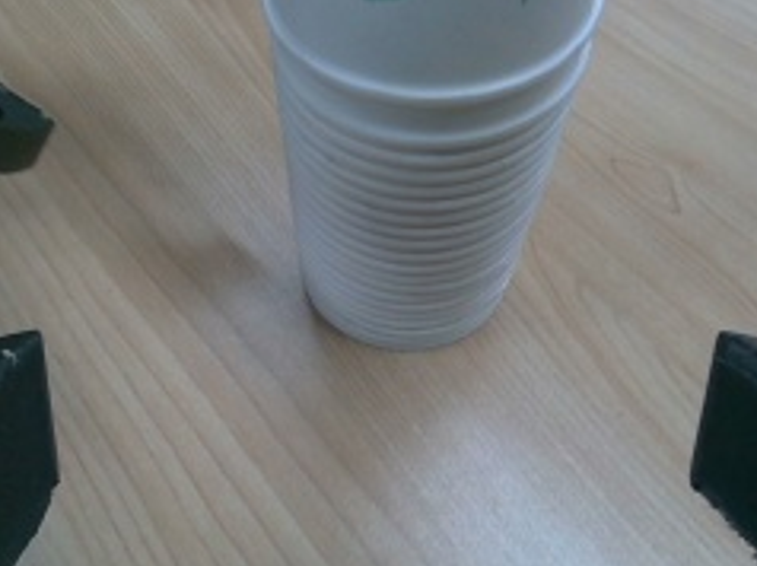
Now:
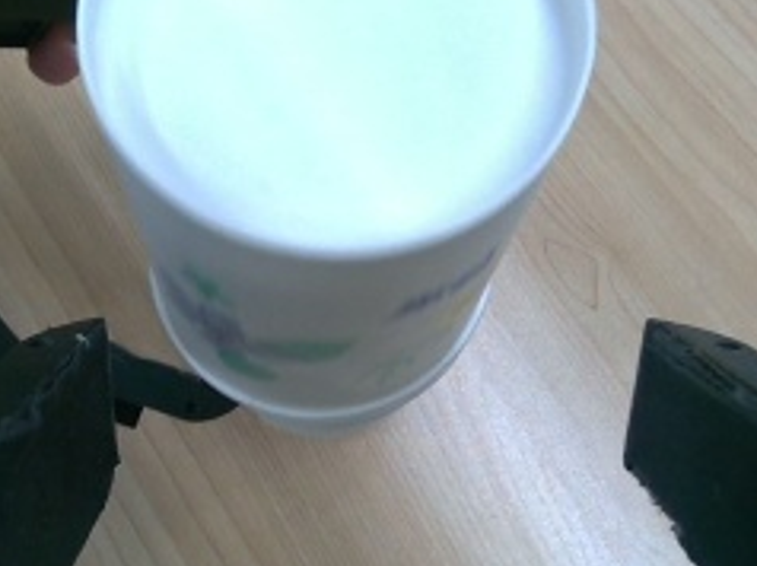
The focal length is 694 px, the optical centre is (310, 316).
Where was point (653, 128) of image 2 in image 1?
[693, 66]
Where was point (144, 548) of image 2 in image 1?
[225, 480]
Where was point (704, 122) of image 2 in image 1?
[740, 58]
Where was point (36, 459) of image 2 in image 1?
on the gripper
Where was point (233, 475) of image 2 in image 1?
[321, 396]
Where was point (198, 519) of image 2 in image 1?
[285, 445]
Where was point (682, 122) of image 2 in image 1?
[719, 59]
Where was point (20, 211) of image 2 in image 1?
[87, 177]
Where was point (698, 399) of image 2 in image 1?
on the gripper
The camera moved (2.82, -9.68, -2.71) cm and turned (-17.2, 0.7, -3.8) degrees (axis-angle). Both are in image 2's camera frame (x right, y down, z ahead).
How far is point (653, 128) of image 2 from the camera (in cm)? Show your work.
Same point in image 1: (693, 66)
Lens distortion: small
Corrected for the turn = (693, 66) rotated by (17.2, -0.7, 3.8) degrees = (772, -171)
Disparity in y = -171 - 128 = -299 px
Pixels from centre = -171 - 316 = -487 px
Depth = (focal length * move down - pixels from centre * move ahead) / disparity = (694 * (-9.68) - (-487) * (-2.71)) / (-299) = (-6717.92 - 1319.77) / (-299) = -8037.69 / (-299) = 26.9 cm
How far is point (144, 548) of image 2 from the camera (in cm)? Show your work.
Same point in image 1: (225, 480)
Lens distortion: small
Corrected for the turn = (225, 480) rotated by (17.2, -0.7, 3.8) degrees = (215, 263)
Disparity in y = 263 - 548 = -285 px
Pixels from centre = 263 - 316 = -53 px
Depth = (focal length * move down - pixels from centre * move ahead) / disparity = (694 * (-9.68) - (-53) * (-2.71)) / (-285) = (-6717.92 - 143.63) / (-285) = -6861.55 / (-285) = 24.1 cm
